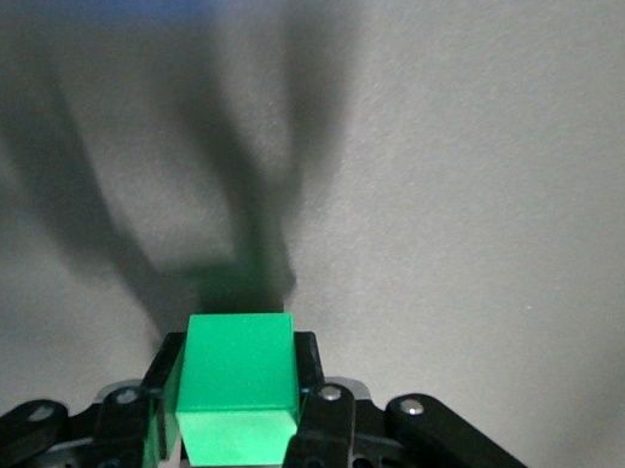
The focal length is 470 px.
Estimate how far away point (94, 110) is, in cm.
12.0
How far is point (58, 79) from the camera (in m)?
0.115
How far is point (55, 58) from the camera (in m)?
0.112
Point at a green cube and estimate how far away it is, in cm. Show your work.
Pixel: (238, 393)
Edges: (235, 315), (238, 465)
Size in the image = √((238 - 235)² + (465 - 315)²) = 150 px
True size ≈ 4.5 cm
Distance = focal length · true size / size in the image = 470 · 4.5 / 150 = 14.1 cm
